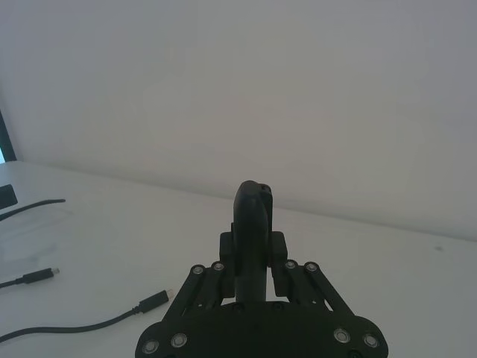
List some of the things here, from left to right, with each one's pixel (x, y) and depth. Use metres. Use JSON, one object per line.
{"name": "black USB cable", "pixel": [29, 278], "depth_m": 0.331}
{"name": "black USB cable", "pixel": [162, 297], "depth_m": 0.296}

